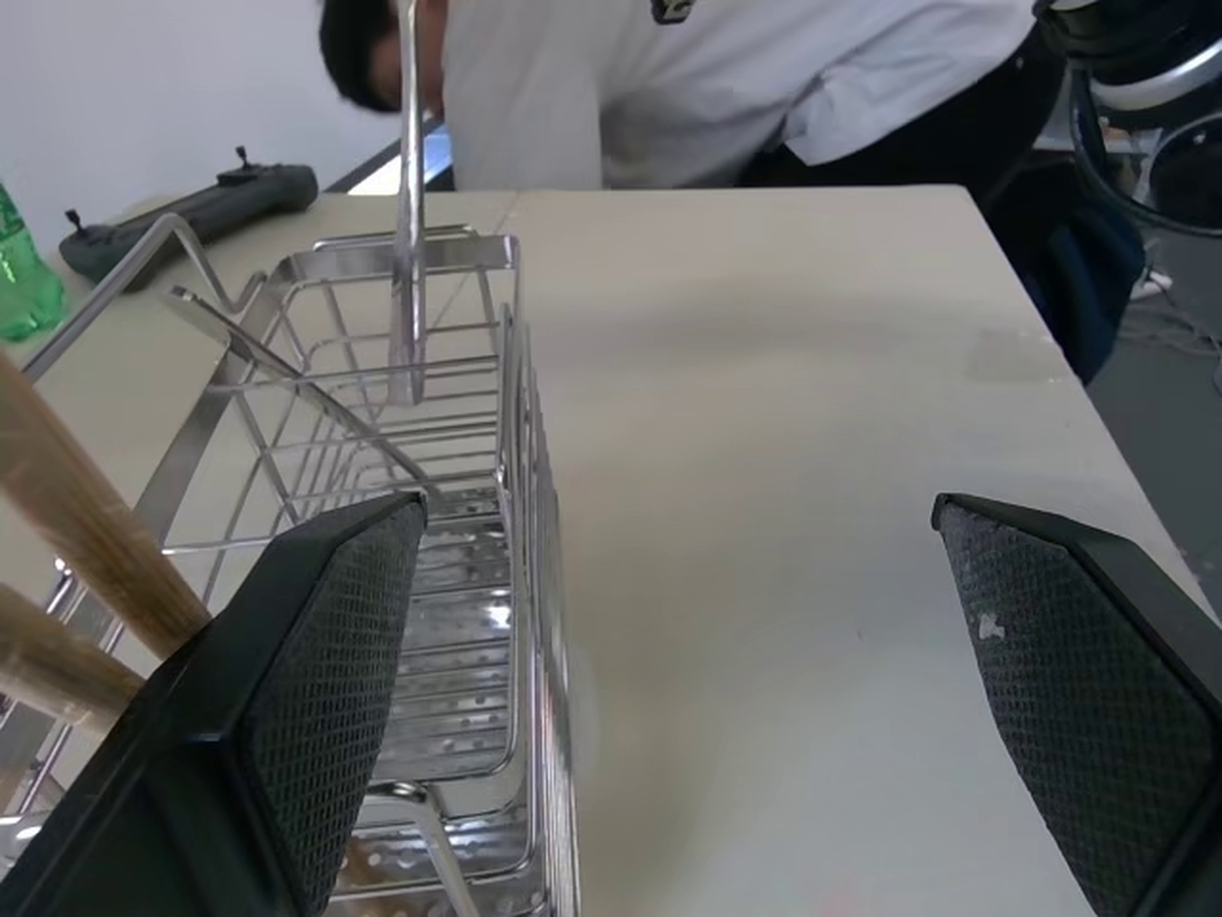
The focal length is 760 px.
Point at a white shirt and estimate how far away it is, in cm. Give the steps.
Pixel: (569, 94)
Opposite edges: (443, 94), (953, 94)
Size in pixels = 953 - 443 = 510 px
Actual size ≈ 50.6 cm
Depth = focal length * actual size / size in pixels = 760 * 50.6 / 510 = 75.4 cm
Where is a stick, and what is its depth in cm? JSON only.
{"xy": [52, 482], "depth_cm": 6.5}
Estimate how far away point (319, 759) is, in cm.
6.8
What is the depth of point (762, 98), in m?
0.746
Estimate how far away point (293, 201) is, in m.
0.687
